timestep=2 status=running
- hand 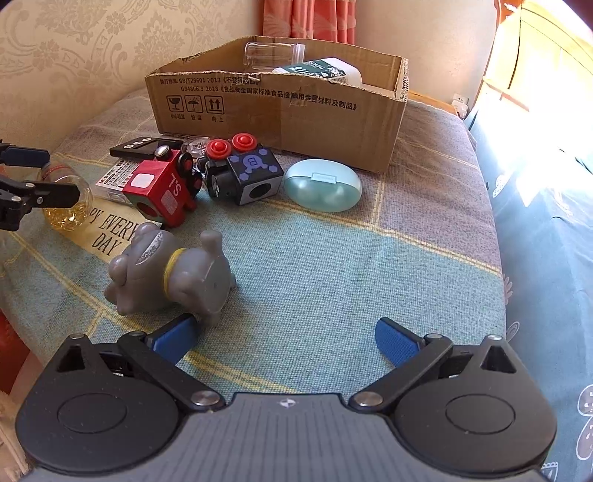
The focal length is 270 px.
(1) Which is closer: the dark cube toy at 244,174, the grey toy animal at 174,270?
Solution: the grey toy animal
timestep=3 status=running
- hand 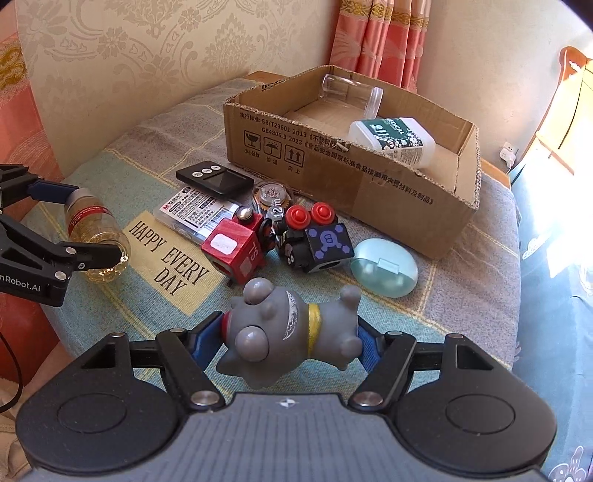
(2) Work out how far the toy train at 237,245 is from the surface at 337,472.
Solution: roughly 154 millimetres
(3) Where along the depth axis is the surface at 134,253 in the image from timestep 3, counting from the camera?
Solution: roughly 224 millimetres
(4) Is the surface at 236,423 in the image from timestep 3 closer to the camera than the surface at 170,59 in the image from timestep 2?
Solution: yes
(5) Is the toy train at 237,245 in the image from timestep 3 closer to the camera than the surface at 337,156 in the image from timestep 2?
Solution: yes
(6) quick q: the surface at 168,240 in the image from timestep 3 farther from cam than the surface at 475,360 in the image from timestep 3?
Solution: yes
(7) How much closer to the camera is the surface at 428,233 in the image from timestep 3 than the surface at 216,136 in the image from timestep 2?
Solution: 33 millimetres
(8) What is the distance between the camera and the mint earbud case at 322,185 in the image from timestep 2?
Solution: roughly 192 millimetres
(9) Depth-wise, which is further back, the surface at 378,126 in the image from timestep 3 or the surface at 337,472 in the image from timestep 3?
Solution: the surface at 378,126 in the image from timestep 3
